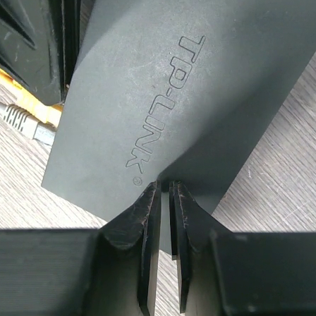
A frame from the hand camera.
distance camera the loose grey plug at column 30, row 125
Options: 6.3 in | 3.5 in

6.3 in

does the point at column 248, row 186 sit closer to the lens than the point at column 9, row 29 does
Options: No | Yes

No

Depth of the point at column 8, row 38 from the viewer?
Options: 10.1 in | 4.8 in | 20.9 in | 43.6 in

4.8 in

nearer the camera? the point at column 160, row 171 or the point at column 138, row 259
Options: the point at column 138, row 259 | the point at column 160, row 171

the point at column 138, row 259

